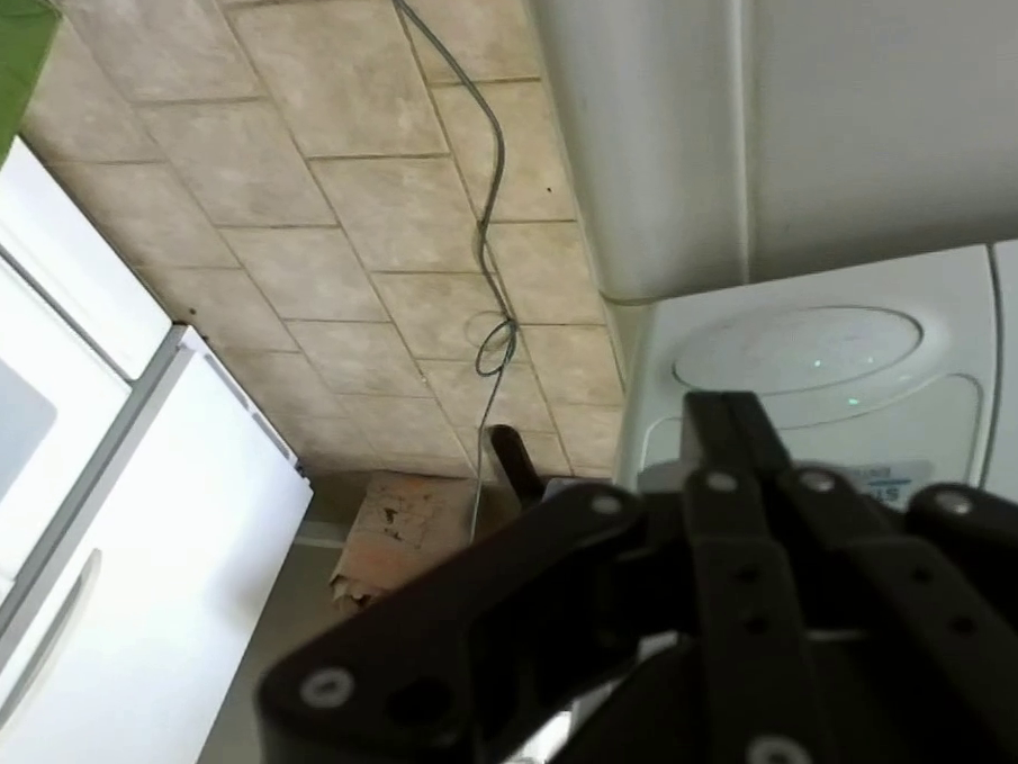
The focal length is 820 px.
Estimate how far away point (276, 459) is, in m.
2.564
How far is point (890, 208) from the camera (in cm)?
23.2
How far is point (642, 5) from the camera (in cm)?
19.4
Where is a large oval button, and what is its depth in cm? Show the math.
Pixel: (776, 351)
Edges: (675, 361), (920, 337)
Apparent span = sqrt((920 - 675)^2 + (361 - 337)^2) = 246 px
Physical span: about 6.3 cm
Depth = focal length * physical span / apparent span = 820 * 6.3 / 246 = 21.0 cm
